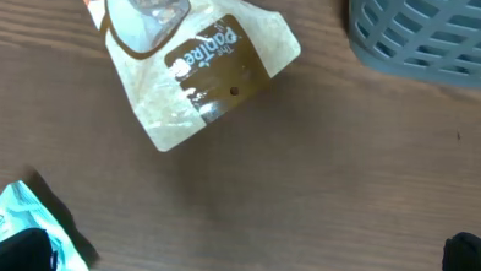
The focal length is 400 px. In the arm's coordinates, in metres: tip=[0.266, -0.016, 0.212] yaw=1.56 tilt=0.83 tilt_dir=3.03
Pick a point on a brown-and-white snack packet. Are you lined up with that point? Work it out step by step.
Brown-and-white snack packet: pixel (200, 45)
Where the gripper would land if lowered straight down: (214, 261)
Gap right in the image: about -0.020 m
Gap up in the image: about 0.163 m
Image right, in the arm's axes = (cos(yaw), sin(yaw)) = (cos(1.56), sin(1.56)) = (0.011, 1.000)
Image up, in the arm's axes = (-sin(yaw), cos(yaw)) = (-1.000, 0.011)
Move = gap right * image right + gap up * image up = -0.020 * (0.011, 1.000) + 0.163 * (-1.000, 0.011) = (-0.163, -0.018) m
Target = tip + move = (0.266, -0.016) + (-0.163, -0.018) = (0.103, -0.034) m
Length of the move = sqrt((-0.163)^2 + (-0.018)^2) = 0.164 m
Lined up (within 0.02 m)? 0.164 >= 0.02, so no
